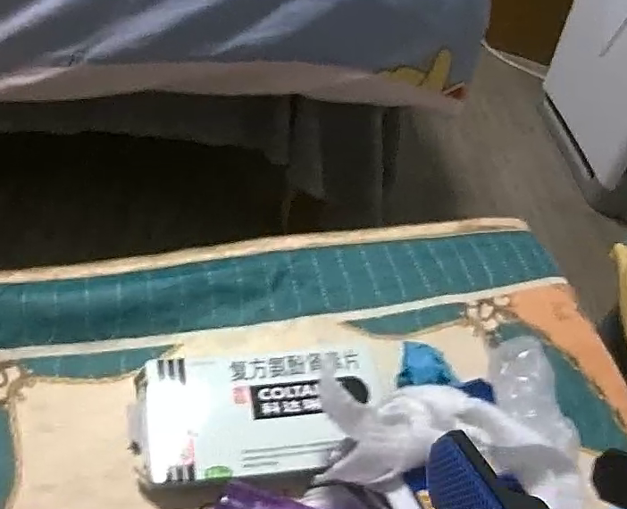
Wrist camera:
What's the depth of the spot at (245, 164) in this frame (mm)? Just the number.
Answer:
798
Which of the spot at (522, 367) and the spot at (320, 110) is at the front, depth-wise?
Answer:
spot at (522, 367)
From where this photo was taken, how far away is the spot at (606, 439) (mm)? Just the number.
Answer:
322
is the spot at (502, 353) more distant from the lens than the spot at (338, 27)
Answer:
No.
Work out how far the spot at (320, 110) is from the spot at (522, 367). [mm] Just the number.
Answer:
332
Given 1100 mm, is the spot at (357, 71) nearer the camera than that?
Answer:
Yes.
